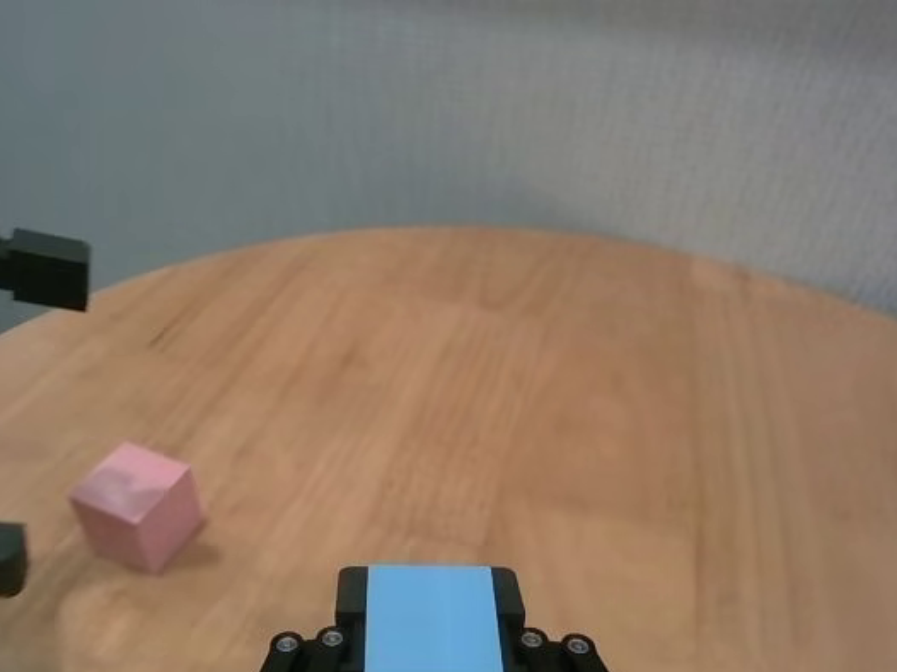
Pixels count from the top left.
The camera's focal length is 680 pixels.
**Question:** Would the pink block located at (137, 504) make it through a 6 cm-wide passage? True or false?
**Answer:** True

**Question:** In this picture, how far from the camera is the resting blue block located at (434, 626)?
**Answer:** About 14.1 cm from the camera.

